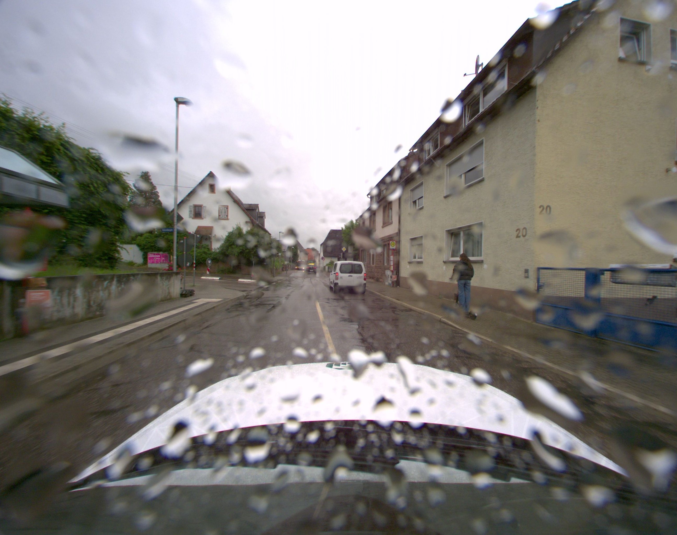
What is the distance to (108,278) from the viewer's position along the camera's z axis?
6.77 m

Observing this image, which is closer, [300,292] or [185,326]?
[185,326]

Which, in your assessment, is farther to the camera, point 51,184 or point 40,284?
point 40,284

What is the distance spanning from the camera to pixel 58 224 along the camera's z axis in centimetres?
757

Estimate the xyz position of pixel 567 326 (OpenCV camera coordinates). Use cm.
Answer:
(539, 144, 608)

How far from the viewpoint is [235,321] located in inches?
275

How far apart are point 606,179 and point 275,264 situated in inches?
1230

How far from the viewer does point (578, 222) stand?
7141 mm

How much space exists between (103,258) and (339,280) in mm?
9549

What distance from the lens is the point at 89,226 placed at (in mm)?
8595

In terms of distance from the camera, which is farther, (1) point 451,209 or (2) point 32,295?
(1) point 451,209

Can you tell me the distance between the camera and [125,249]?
9645 millimetres

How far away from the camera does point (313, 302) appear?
1028 cm

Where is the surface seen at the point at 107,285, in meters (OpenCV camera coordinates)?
(-6.25, 0.50, 6.72)

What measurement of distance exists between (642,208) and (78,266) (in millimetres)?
16967

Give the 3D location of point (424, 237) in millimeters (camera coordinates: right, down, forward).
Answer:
(4257, -1448, 13232)

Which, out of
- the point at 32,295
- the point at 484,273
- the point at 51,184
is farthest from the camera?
the point at 484,273

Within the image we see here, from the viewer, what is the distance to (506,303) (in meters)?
7.80

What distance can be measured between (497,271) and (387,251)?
37.0ft

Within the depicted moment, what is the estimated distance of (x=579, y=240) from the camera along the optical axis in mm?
7157

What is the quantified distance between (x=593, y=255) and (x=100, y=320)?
43.4ft

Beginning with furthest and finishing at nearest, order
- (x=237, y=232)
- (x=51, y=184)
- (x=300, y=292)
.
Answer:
(x=237, y=232) → (x=300, y=292) → (x=51, y=184)

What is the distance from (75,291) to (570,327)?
11.6m
